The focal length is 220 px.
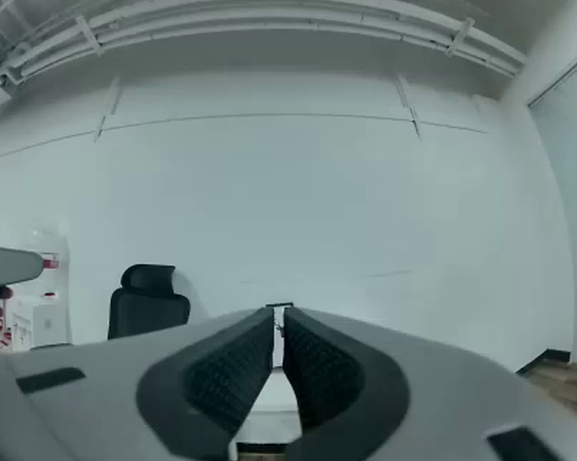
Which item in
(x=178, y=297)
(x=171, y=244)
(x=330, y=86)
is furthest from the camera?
(x=330, y=86)

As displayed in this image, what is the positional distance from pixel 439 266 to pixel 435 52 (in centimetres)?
233.7

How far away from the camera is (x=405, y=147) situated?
139.3cm

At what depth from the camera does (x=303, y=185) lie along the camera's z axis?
1290 millimetres

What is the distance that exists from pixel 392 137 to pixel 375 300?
1118mm

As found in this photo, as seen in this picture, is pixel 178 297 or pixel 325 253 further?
pixel 325 253

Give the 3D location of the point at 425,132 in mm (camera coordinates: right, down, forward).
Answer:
(1084, -729, 1434)

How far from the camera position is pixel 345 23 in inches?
44.60

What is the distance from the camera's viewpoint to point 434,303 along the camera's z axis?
1.208 metres

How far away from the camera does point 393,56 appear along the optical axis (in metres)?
1.602

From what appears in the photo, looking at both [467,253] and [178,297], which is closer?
[178,297]

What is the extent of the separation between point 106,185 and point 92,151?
385 millimetres

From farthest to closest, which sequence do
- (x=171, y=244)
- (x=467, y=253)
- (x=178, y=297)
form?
1. (x=467, y=253)
2. (x=171, y=244)
3. (x=178, y=297)

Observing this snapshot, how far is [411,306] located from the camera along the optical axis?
1197 mm

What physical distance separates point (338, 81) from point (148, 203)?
5.494 ft

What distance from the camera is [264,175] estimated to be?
128.3 cm

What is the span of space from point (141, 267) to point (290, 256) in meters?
0.840

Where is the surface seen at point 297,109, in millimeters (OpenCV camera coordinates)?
(73, -851, 1390)

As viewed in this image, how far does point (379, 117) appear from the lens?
1425mm

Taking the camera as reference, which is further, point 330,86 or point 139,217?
point 330,86

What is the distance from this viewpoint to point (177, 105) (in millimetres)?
1341

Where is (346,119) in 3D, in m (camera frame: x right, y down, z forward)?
(0.425, -0.778, 1.398)

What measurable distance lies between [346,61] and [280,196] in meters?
1.419
